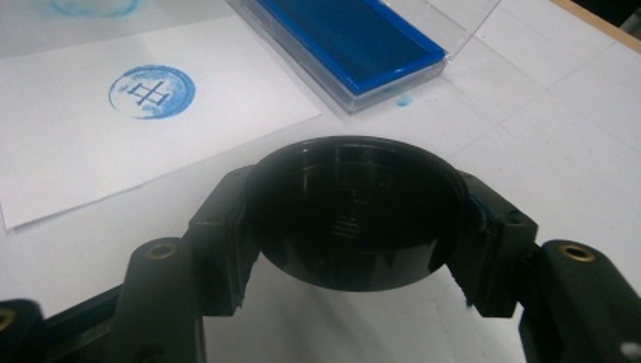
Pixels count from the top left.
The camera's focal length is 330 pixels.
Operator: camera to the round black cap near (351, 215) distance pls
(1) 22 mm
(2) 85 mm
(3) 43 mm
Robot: 2
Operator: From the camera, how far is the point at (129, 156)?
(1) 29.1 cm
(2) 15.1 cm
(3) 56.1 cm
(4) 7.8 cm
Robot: 2
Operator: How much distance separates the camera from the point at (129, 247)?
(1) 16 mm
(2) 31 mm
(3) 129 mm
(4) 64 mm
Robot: 3
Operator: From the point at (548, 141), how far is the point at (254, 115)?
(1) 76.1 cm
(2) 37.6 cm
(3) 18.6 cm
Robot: 3
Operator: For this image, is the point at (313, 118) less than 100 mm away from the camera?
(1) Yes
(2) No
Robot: 2
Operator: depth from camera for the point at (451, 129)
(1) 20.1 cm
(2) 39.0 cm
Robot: 1
